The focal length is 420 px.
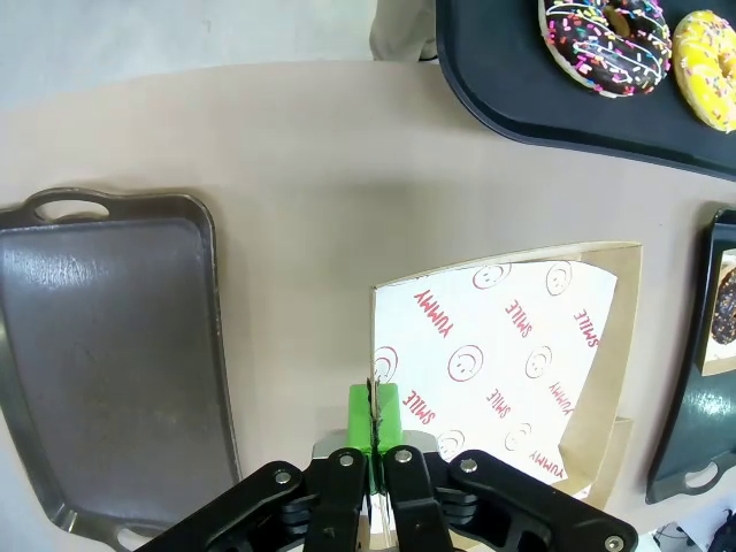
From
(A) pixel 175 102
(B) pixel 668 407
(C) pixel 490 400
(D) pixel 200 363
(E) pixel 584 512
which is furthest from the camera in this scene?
(B) pixel 668 407

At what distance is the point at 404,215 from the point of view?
0.327 m

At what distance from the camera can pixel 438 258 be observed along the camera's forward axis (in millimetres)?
336

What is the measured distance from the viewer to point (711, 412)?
404 millimetres

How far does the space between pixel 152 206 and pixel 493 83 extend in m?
0.294

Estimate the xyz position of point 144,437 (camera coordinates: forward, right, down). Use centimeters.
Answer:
(34.9, -21.9, 15.3)

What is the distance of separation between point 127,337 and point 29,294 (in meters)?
0.122

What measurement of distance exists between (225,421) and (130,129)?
0.883ft

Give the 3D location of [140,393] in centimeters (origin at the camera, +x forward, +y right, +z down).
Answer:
(33.9, -21.1, 10.4)

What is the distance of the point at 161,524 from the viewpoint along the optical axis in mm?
376

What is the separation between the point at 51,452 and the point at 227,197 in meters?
0.364

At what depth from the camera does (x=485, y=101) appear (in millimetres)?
311

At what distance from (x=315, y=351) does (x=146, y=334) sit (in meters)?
0.151

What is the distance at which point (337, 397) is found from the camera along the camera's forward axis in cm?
35.6

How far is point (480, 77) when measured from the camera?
306 mm

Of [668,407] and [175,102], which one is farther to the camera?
[668,407]

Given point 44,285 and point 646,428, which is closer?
point 44,285

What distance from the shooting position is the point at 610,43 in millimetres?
262

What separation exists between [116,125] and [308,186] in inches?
7.02

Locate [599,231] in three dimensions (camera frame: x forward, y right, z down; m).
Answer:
(0.343, 0.214, -0.046)

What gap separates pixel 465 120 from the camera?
0.314 m

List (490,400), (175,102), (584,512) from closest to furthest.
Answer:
(584,512) → (490,400) → (175,102)
